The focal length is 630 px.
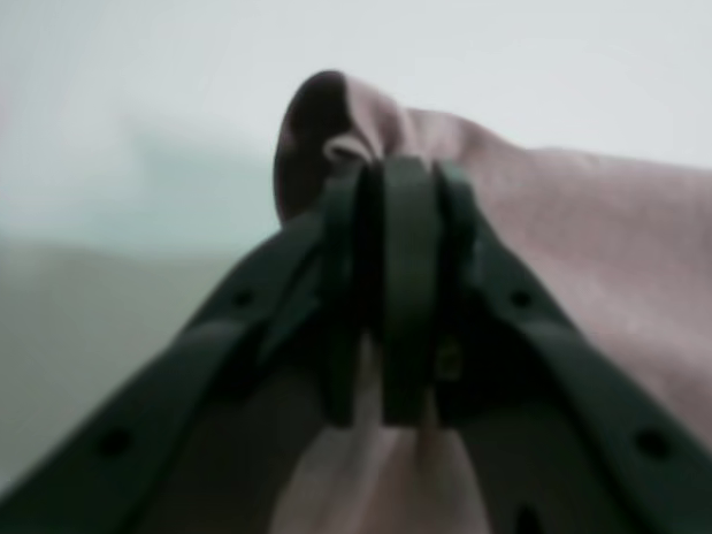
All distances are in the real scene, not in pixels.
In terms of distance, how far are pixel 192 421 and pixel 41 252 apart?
191 millimetres

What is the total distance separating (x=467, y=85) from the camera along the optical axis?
254mm

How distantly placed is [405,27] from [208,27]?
0.088 m

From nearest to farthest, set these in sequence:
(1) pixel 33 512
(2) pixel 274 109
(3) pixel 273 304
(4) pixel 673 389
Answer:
(1) pixel 33 512
(3) pixel 273 304
(4) pixel 673 389
(2) pixel 274 109

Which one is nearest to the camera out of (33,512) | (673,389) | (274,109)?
(33,512)

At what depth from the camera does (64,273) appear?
0.739ft

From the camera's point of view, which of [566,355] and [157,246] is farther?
[157,246]

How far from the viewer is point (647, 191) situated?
0.699 feet

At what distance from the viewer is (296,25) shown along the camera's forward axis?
0.277m

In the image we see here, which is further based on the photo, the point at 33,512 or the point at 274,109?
the point at 274,109

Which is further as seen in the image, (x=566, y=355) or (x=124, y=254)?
(x=124, y=254)

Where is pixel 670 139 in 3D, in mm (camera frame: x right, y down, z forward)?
(123, -50, 235)

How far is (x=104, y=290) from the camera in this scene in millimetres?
221

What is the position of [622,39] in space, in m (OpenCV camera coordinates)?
(0.117, -0.099, 0.262)

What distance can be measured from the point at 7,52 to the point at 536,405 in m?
0.290

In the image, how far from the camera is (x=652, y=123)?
0.239 meters

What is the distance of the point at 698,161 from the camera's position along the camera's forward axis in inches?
9.03

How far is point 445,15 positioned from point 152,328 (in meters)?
0.182

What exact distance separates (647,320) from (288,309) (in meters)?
0.150

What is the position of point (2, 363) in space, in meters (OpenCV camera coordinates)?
(-0.114, 0.031, 0.211)

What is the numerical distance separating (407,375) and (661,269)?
0.465ft

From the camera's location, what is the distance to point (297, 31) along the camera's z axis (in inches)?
10.84

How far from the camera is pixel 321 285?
9.2cm
